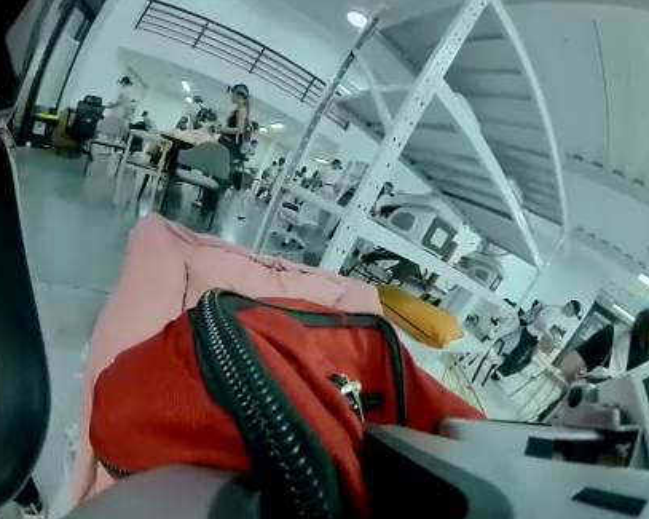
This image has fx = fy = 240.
In camera coordinates, the point at (326, 296) has a depth of 0.593 m.
Along the camera's viewing axis, the pink seat at (163, 278) is 0.437 m out.
The z-distance from the camera to the point at (434, 240) is 1.027 m.
Of the point at (491, 208) and the point at (468, 120), nearest the camera position is the point at (468, 120).
